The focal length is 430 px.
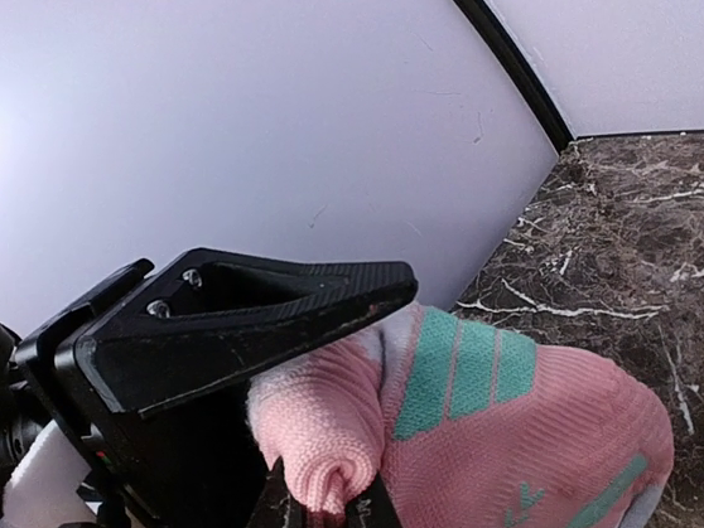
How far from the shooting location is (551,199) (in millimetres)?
588

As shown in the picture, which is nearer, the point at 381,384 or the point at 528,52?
the point at 381,384

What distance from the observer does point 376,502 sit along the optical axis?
0.069 metres

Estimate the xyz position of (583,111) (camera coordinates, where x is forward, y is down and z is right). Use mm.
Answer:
(617, -248, 387)

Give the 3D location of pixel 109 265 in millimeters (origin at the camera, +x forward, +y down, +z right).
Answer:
(458, 3, -288)

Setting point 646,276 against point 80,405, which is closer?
point 80,405

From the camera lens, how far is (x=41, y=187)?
0.409m

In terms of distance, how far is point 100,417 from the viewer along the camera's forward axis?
0.091 metres

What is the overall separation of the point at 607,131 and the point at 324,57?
1.541 ft

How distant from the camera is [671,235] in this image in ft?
1.271

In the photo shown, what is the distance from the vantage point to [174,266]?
0.426ft

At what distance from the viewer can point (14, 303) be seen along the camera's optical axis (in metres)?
0.414

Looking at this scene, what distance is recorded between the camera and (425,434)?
104 mm

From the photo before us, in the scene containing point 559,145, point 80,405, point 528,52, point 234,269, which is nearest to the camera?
point 80,405

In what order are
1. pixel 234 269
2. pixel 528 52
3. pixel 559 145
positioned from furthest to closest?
pixel 559 145 > pixel 528 52 > pixel 234 269

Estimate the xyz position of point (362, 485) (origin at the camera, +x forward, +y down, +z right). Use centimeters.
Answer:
(7.2, 4.1, 0.2)

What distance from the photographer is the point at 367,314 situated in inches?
3.86

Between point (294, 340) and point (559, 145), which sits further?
point (559, 145)

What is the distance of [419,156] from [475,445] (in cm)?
53.7

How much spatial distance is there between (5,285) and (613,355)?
673mm

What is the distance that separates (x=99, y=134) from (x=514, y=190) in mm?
613

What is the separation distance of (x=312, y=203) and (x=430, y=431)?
46.4 cm

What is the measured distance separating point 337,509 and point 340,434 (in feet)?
0.047
